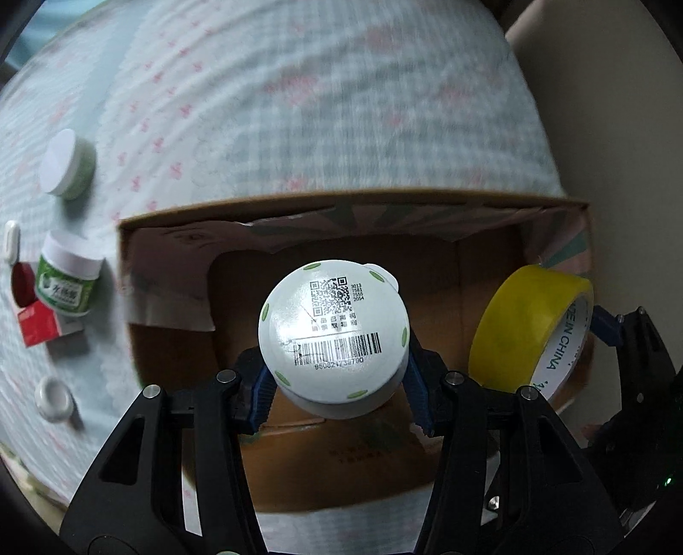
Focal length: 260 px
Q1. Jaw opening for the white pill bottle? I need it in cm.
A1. 5.1

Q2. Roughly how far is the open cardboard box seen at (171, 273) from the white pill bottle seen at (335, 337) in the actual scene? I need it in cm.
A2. 10.8

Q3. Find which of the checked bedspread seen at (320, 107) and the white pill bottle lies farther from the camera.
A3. checked bedspread

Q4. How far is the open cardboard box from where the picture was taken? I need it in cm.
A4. 12.8

